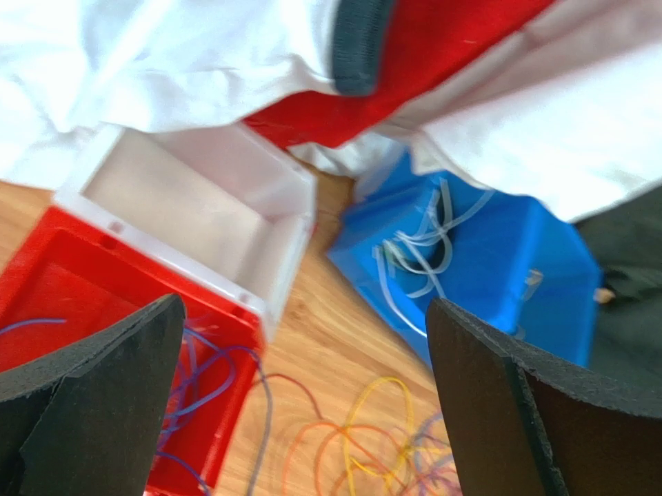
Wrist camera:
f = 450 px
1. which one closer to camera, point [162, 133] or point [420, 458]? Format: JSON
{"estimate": "point [162, 133]"}
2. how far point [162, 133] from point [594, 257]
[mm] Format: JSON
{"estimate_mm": 572}
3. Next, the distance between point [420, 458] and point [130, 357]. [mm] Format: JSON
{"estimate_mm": 446}
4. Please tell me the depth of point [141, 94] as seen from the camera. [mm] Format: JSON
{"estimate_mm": 241}
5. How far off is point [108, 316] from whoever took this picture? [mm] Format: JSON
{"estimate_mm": 301}
